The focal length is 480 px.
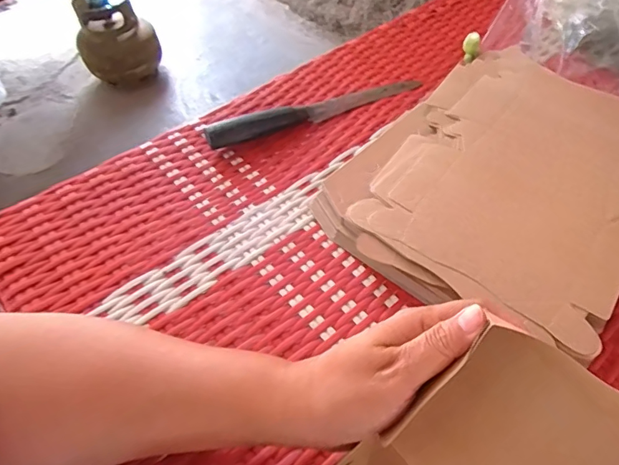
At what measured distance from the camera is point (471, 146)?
0.446 metres

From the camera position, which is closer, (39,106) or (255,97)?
(255,97)

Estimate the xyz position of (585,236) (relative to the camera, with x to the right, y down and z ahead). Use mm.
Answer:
(232, 3, 378)

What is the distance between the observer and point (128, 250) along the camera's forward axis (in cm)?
44.2

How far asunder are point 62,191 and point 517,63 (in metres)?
0.505

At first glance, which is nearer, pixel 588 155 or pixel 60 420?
pixel 60 420

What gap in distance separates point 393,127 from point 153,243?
0.256m

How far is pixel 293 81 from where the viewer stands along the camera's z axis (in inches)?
22.26

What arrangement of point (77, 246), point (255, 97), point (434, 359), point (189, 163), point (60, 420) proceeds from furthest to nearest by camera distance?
1. point (255, 97)
2. point (189, 163)
3. point (77, 246)
4. point (60, 420)
5. point (434, 359)

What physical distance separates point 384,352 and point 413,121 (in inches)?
11.82

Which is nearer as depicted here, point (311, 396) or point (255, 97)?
point (311, 396)

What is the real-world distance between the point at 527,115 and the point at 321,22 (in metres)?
1.656

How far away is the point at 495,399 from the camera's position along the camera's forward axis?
245 mm

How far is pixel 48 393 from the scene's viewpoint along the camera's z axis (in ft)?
0.975

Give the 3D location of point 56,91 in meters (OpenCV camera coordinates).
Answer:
(-0.829, -0.476, 1.703)

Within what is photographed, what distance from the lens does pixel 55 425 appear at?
299mm

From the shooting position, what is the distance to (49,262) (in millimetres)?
435

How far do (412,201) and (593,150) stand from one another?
198mm

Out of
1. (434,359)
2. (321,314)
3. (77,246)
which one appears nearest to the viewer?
(434,359)

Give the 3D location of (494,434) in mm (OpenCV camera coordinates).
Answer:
(97, 104, 247)

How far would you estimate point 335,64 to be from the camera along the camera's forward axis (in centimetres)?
58.3

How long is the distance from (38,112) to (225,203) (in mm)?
1471

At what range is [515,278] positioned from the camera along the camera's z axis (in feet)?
1.201
